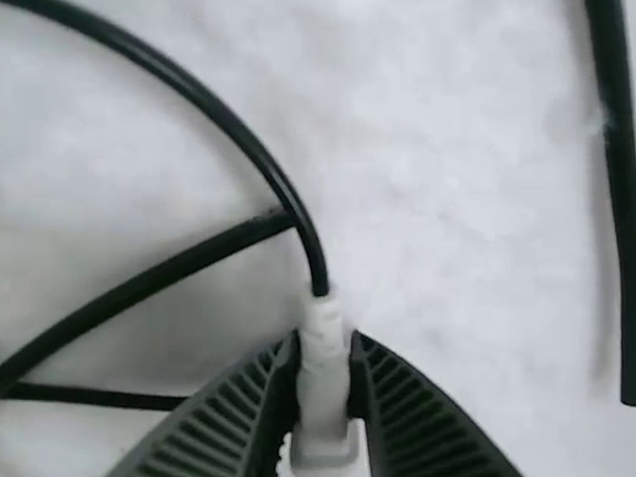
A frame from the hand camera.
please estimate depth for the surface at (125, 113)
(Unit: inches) 3.9 inches
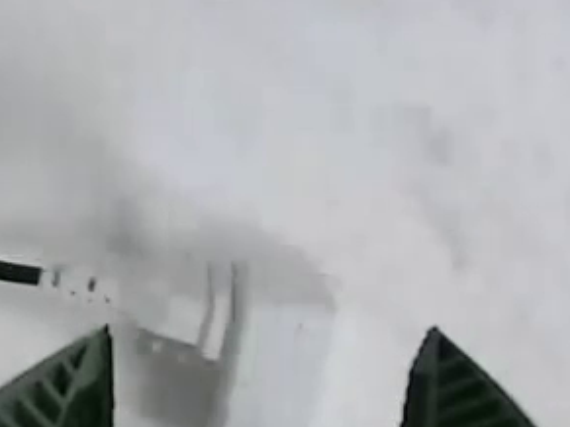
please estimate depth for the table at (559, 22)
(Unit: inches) 7.7 inches
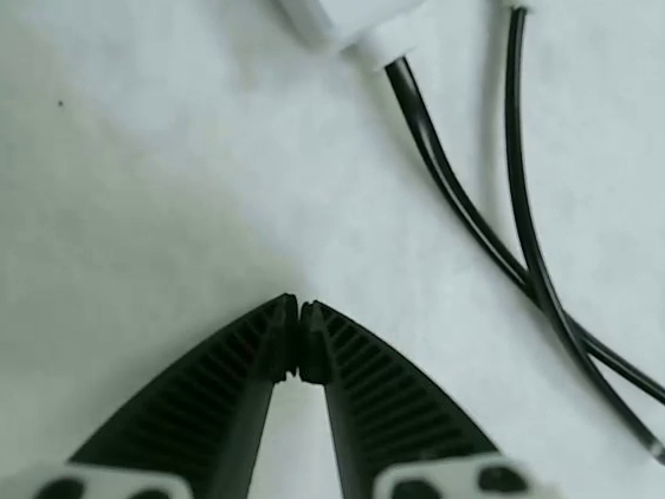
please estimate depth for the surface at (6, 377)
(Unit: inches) 4.9 inches
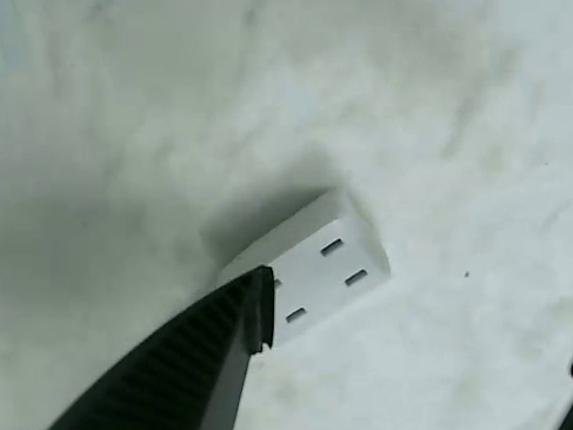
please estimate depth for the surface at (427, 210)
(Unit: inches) 6.5 inches
